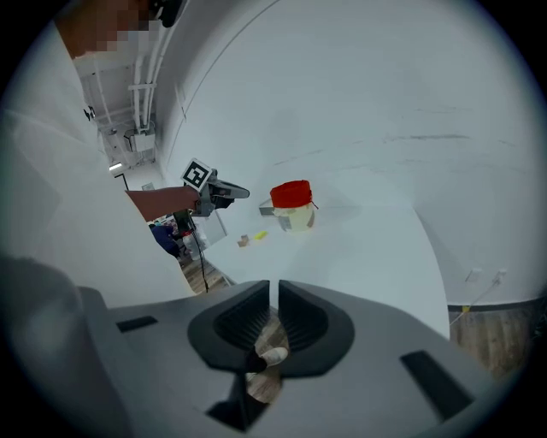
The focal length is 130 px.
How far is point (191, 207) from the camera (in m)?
0.335
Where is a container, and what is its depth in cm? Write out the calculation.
Pixel: (291, 198)
Edges: (274, 210), (312, 203)
Apparent size = √((312 − 274)² + (210 − 203)²) = 39 px
Real size ≈ 16.3 cm
Depth = focal length × real size ÷ apparent size = 130 × 16.3 ÷ 39 = 54.3 cm
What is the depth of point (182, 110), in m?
1.151
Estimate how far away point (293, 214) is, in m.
0.524
